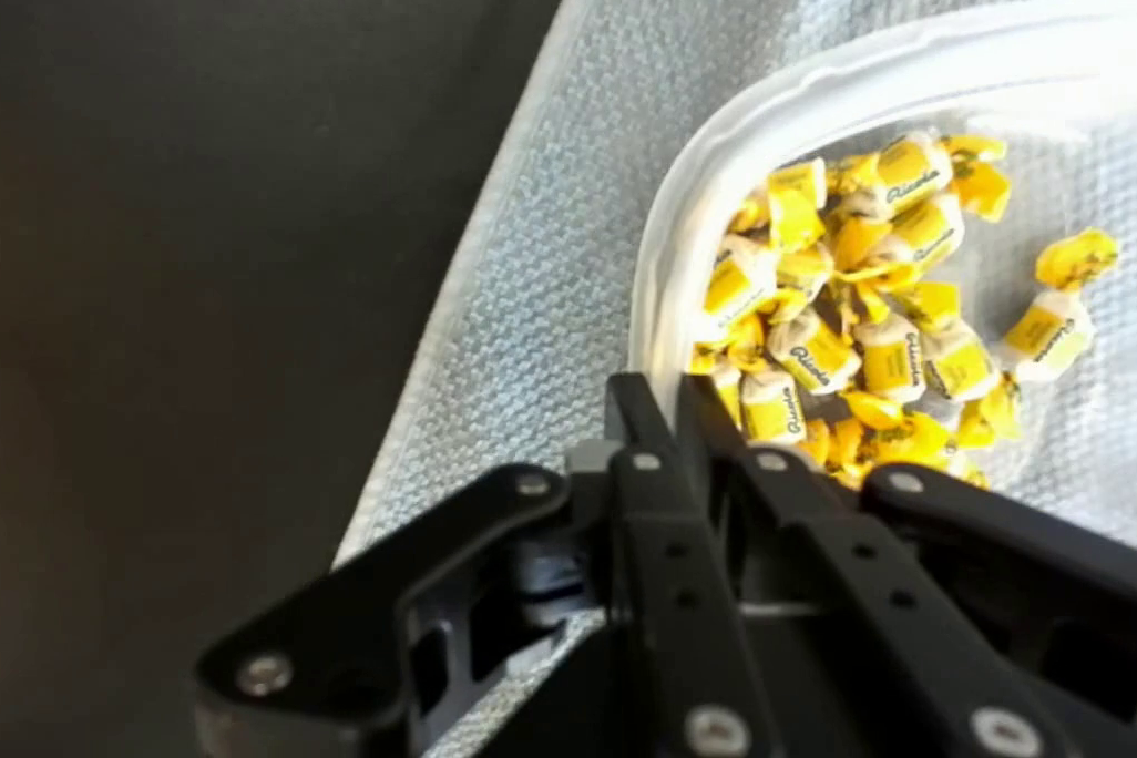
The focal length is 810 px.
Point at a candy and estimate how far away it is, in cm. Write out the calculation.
Position in the image: (808, 346)
Endpoints: (784, 323), (845, 386)
Size in the image = √((845 − 784)² + (386 − 323)²) = 88 px
Actual size ≈ 2.3 cm
Depth = focal length × actual size ÷ size in the image = 810 × 2.3 ÷ 88 = 21.2 cm
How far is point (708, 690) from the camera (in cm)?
7.4
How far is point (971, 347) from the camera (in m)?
0.209
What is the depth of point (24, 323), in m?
0.219
